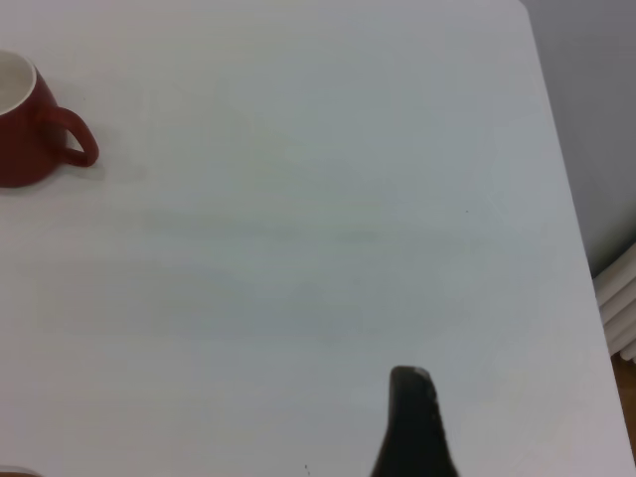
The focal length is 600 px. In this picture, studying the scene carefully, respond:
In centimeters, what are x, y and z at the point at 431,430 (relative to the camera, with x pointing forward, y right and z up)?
(9.9, 1.9, -3.1)

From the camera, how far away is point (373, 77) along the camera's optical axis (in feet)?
2.12

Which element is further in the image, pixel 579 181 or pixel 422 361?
pixel 579 181

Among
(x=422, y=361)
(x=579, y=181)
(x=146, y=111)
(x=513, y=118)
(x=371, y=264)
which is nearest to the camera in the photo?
(x=422, y=361)

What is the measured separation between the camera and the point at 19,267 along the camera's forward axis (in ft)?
1.65

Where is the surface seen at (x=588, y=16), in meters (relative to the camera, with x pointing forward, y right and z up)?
(0.724, 0.328, 0.270)

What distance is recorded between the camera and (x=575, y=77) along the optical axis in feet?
2.62

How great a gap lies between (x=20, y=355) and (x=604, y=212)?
93.6cm

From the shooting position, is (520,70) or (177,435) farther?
(520,70)

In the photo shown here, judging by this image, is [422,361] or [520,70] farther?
[520,70]

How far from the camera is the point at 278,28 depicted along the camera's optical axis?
0.67 metres

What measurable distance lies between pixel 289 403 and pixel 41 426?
18.1 centimetres

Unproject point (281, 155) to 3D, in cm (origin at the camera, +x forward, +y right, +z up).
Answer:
(58.3, -3.0, 8.5)

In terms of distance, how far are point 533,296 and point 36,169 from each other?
1.453ft

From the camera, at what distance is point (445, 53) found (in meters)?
0.67

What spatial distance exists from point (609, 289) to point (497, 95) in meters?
0.61

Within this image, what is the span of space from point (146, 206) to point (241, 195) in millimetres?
85

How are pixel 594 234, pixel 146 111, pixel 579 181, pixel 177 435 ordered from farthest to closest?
pixel 594 234, pixel 579 181, pixel 146 111, pixel 177 435

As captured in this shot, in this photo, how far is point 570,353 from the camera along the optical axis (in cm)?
50.9

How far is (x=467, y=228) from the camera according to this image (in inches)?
22.09

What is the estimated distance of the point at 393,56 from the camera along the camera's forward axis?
663mm

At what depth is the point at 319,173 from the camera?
577mm

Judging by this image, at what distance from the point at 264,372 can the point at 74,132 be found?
0.816 ft
